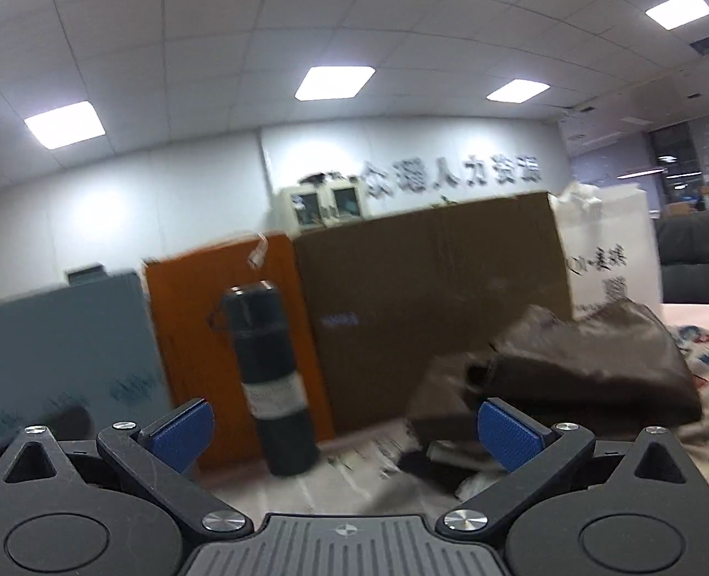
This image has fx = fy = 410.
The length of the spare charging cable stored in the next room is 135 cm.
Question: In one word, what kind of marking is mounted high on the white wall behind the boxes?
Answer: Characters

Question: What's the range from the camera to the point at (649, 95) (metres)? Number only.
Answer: 3.89

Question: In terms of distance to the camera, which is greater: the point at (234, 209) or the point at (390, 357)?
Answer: point at (234, 209)

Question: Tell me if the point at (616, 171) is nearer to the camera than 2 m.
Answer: No

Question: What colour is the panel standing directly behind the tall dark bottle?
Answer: Orange-brown

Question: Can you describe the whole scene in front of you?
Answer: I see an indoor space that looks like an office, with white walls and bright square lights in a tiled ceiling. On a surface in front of me are a tall dark bottle, several upright boxes or panels, a white bag with writing on it and a crumpled, shiny dark brown item. My two gripper fingers with blue pads are visible at the bottom of the view.

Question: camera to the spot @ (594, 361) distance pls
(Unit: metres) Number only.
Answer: 0.27

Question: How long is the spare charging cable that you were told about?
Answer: 135 cm

